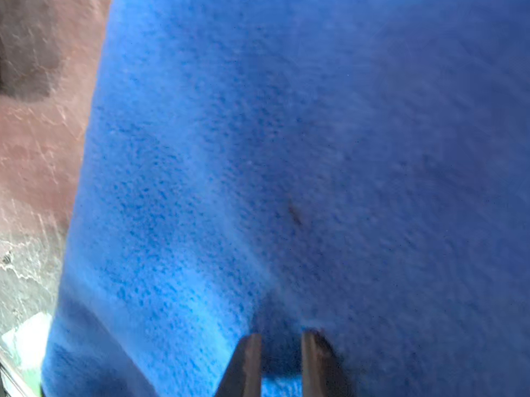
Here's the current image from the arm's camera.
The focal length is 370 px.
Estimate the sideways and vertical offset of the blue dishcloth near (447,125) from the gripper's line of sight. Measure in metres. No need to be exact. Answer: right 0.03, then up 0.06
